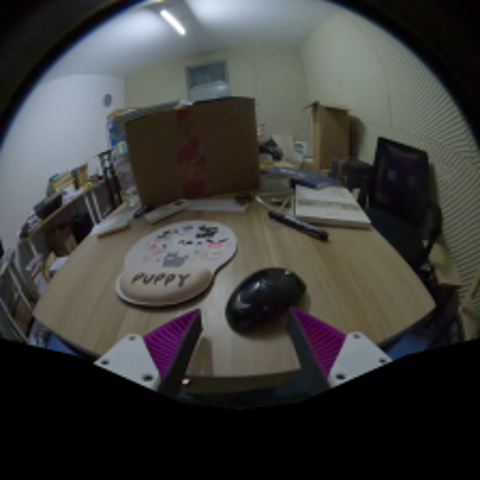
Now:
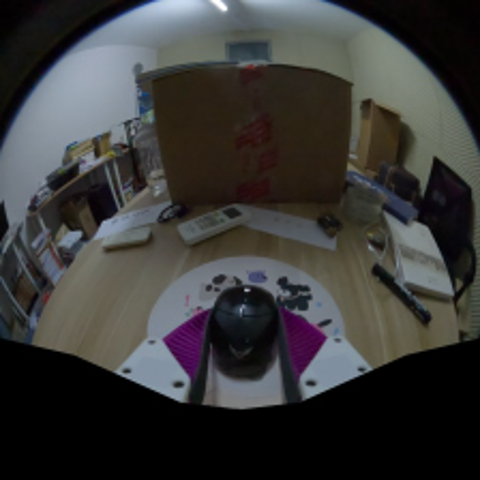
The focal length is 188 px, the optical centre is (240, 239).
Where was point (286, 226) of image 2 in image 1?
[213, 205]
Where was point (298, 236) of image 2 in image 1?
[220, 208]
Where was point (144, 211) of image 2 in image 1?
[123, 214]
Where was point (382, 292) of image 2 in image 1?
[275, 225]
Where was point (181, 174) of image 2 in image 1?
[146, 185]
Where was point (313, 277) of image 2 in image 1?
[222, 223]
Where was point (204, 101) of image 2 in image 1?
[156, 135]
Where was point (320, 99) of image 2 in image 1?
[229, 118]
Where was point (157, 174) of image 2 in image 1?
[131, 190]
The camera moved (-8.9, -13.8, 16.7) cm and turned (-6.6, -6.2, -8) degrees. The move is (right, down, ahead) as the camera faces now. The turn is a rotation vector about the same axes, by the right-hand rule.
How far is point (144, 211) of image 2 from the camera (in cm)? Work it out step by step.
Same point in image 1: (123, 214)
Lens distortion: too large to triangulate
Estimated depth ≈ 43.8 cm
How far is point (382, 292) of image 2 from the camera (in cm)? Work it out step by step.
Same point in image 1: (275, 225)
Lens distortion: too large to triangulate
Estimated depth ≈ 20.7 cm
